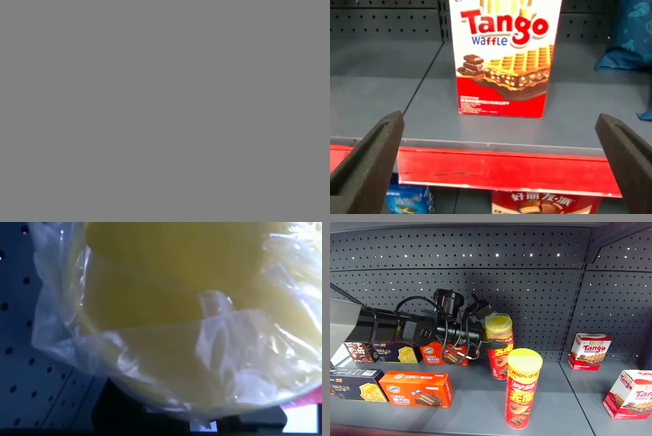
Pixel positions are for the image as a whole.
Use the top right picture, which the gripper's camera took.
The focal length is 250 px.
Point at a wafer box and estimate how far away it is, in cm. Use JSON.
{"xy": [503, 53], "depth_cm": 26.8}
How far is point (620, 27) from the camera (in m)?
0.378
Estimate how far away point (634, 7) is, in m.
0.350
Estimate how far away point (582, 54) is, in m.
0.447
